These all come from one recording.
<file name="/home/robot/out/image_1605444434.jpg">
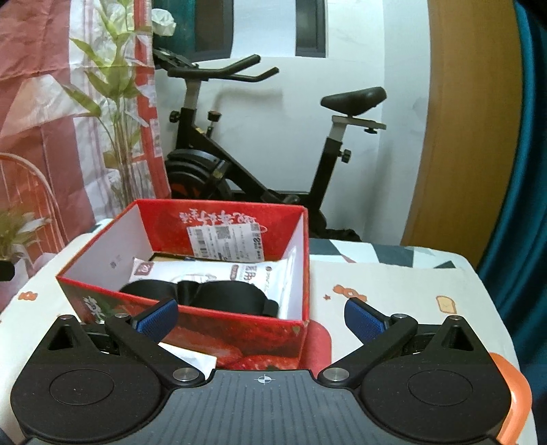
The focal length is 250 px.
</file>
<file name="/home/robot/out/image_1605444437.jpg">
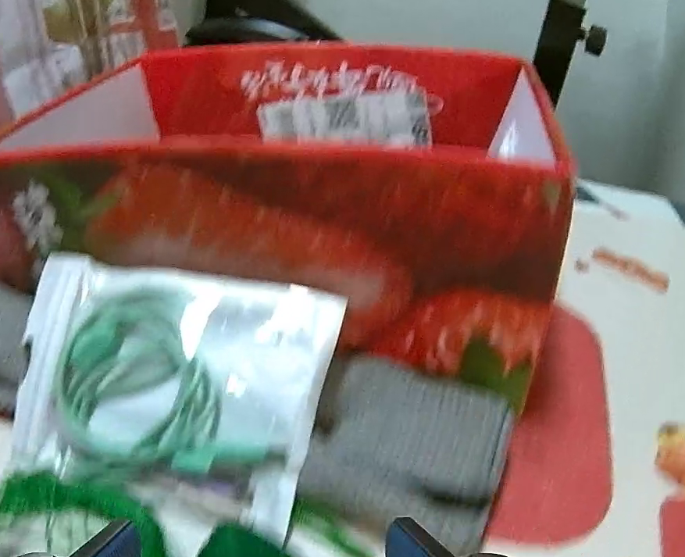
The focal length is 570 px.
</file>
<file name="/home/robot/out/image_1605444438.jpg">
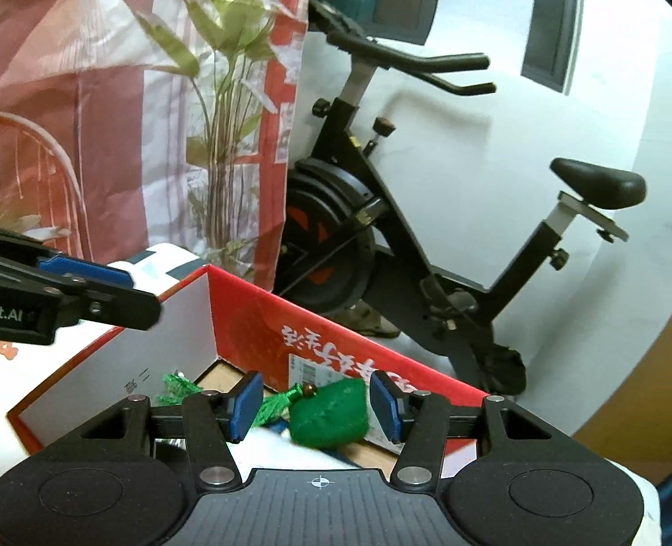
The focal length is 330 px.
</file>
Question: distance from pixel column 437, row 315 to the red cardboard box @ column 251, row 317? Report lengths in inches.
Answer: 18.7 inches

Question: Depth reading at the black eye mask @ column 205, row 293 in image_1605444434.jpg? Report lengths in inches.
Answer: 12.9 inches

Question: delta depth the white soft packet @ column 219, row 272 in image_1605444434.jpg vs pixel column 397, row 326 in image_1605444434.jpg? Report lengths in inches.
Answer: 11.1 inches

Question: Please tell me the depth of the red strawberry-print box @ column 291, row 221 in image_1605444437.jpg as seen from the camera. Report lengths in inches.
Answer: 9.3 inches

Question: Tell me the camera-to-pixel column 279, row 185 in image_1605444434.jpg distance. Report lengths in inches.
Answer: 50.0 inches

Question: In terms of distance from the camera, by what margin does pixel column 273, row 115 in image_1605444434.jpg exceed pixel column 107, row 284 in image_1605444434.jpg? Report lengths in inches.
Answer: 30.1 inches

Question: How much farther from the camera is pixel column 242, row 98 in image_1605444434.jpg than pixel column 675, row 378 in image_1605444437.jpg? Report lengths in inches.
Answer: 31.3 inches

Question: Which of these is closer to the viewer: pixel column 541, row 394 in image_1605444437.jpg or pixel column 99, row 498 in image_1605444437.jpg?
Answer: pixel column 99, row 498 in image_1605444437.jpg

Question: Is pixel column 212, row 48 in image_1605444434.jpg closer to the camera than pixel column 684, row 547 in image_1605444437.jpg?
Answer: no

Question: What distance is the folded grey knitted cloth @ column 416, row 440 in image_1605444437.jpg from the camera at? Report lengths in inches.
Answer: 8.7 inches

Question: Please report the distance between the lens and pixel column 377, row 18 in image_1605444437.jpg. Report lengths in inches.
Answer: 46.7 inches

